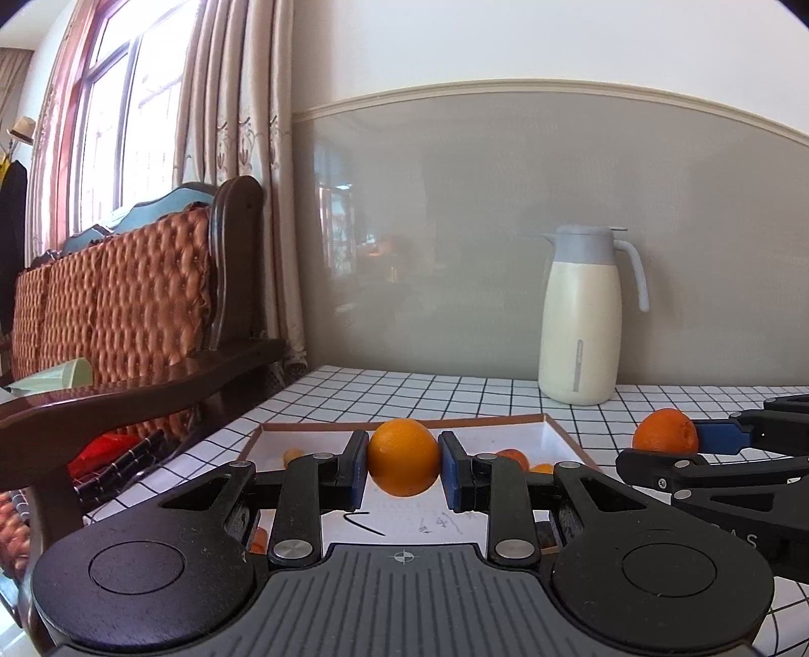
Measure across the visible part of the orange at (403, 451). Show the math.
Physical span: about 3.0 cm
Opposite edges: (403, 419), (403, 496)
Apparent span = 496 - 419 = 77 px
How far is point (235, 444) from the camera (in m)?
0.446
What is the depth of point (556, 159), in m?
0.588
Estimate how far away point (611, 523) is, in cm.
6.3
